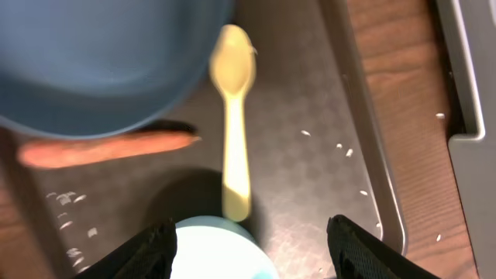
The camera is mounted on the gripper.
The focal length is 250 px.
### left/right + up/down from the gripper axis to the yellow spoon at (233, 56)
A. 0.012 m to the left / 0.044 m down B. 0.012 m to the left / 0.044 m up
B

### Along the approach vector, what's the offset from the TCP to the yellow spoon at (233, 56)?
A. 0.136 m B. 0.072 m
A

